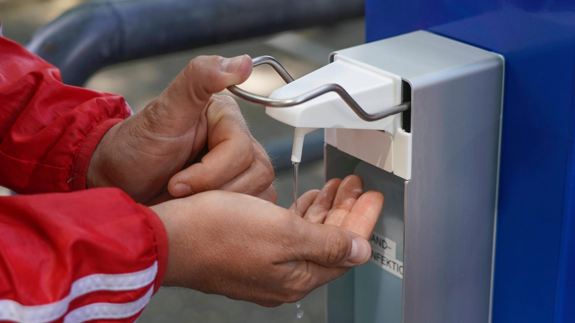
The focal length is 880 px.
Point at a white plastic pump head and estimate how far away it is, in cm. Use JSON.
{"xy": [332, 105], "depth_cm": 71.3}
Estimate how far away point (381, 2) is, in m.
0.866
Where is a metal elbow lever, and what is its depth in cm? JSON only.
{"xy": [310, 94], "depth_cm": 68.0}
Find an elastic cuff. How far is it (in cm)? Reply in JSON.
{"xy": [159, 245], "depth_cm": 70.7}
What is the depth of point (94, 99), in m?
0.942
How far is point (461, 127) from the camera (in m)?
0.762
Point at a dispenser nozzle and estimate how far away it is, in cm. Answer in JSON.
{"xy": [299, 142], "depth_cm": 75.8}
